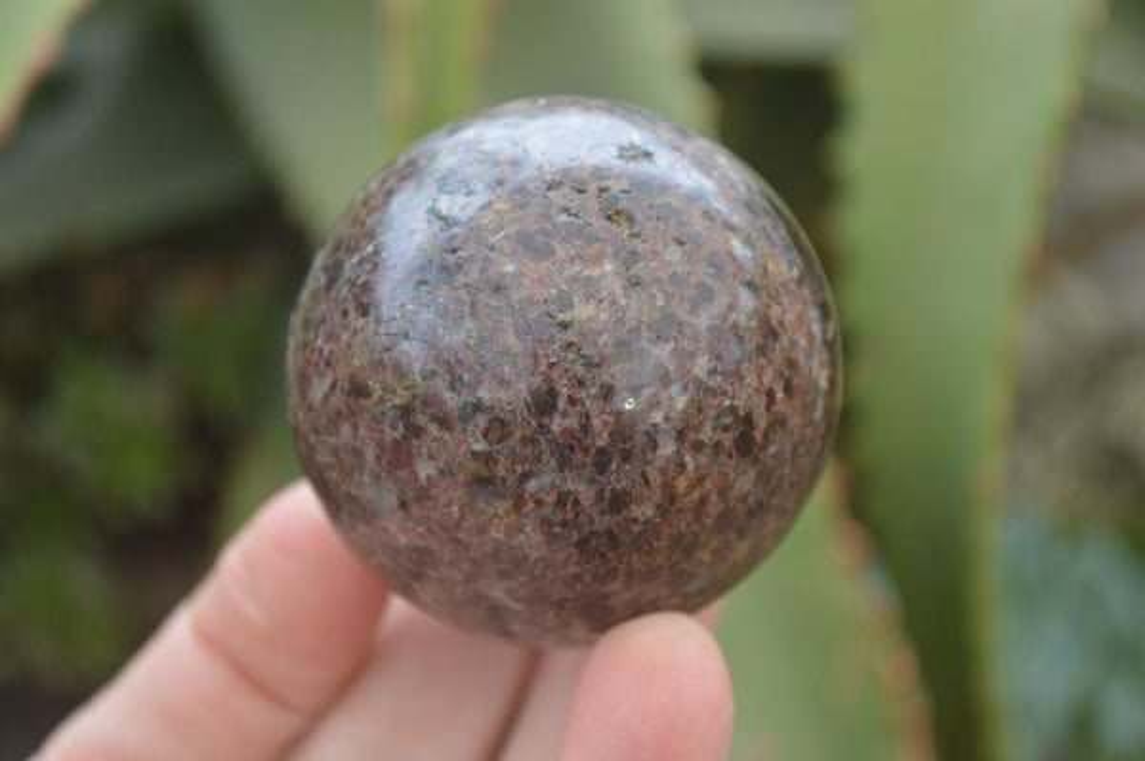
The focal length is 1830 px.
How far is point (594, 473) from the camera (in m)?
0.19
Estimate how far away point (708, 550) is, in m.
0.20
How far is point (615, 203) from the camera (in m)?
0.19
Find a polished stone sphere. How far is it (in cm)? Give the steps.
Location: (563, 369)
Edge pixels: (312, 475), (815, 266)
Size in pixels = sqrt((815 - 312)^2 + (475 - 266)^2) = 545 px
Real size ≈ 5.7 cm
Depth = focal length * real size / size in pixels = 1830 * 5.7 / 545 = 19.1 cm
